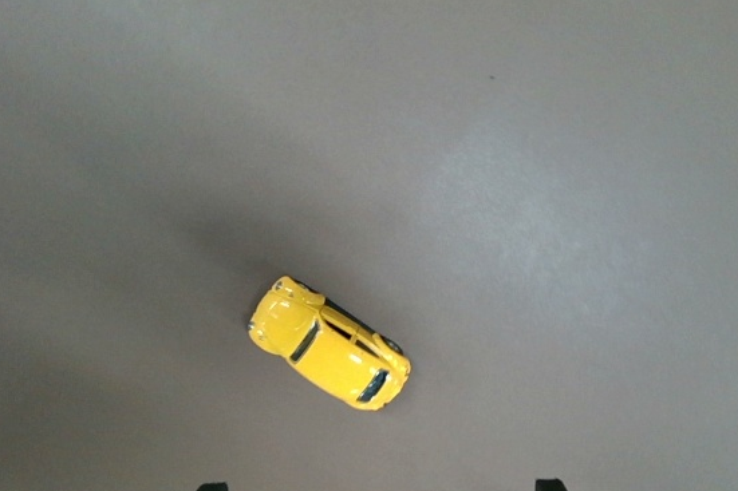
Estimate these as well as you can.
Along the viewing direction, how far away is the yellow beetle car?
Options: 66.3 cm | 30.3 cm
30.3 cm
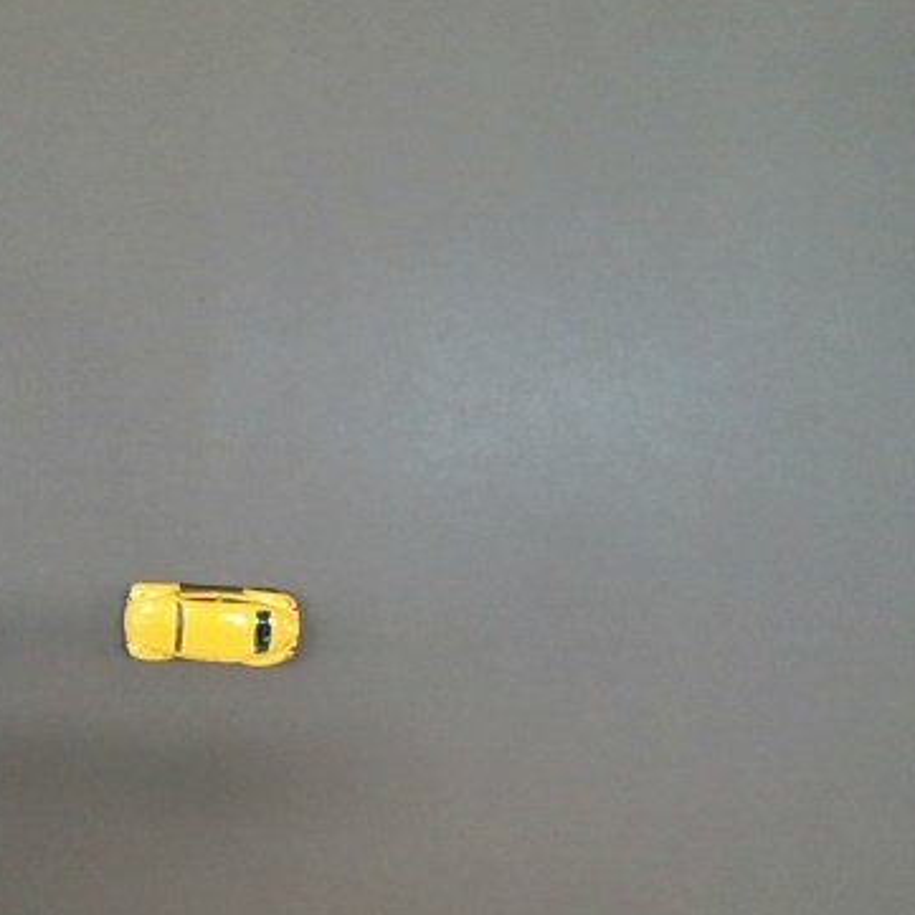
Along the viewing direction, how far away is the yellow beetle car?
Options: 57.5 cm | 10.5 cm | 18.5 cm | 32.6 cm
57.5 cm
